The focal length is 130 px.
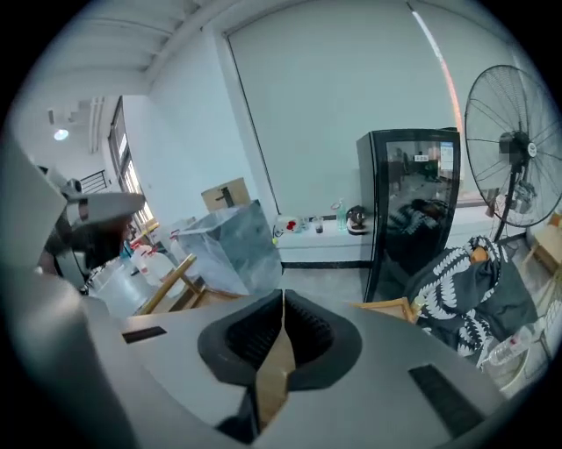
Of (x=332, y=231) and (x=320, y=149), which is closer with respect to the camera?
(x=320, y=149)

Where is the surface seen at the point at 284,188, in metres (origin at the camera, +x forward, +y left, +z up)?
(1.215, -0.007, 0.356)

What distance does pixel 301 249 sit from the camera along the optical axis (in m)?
1.231

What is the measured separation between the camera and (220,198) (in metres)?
1.033

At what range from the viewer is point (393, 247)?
0.540 metres

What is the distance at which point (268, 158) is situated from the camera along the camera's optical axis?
3.672 ft

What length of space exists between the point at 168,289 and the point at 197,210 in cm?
134.7

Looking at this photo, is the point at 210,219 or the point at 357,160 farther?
the point at 210,219

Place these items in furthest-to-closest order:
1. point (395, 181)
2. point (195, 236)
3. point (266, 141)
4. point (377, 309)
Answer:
point (266, 141) → point (195, 236) → point (395, 181) → point (377, 309)

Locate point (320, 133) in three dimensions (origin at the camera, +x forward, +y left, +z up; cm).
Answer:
(89.1, -28.7, 72.1)

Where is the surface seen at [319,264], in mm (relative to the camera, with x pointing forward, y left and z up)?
(1250, -345, -381)

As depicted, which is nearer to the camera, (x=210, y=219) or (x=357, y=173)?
(x=357, y=173)

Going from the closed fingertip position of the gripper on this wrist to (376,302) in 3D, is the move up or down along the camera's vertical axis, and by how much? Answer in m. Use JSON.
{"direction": "down", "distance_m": 0.128}

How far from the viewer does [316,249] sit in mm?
1179

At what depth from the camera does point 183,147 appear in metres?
1.071

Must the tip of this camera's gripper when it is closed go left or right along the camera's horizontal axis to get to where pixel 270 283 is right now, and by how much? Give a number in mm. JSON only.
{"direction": "left", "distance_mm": 119}

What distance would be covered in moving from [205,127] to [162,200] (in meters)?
1.434

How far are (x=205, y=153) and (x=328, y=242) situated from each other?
54.80 inches

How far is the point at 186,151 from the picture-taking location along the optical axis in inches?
42.51

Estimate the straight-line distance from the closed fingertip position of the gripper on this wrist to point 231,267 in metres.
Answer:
0.740

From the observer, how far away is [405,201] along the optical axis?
0.414m

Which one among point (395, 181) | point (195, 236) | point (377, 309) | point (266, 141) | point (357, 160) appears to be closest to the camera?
point (377, 309)

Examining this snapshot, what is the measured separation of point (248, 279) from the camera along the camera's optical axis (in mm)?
864

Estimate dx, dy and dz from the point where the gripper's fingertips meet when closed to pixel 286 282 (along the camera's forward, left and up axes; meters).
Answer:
(1.158, -0.032, -0.521)

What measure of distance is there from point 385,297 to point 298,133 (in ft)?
4.530

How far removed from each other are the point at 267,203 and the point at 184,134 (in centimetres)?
113.1

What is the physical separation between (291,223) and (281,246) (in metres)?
0.273
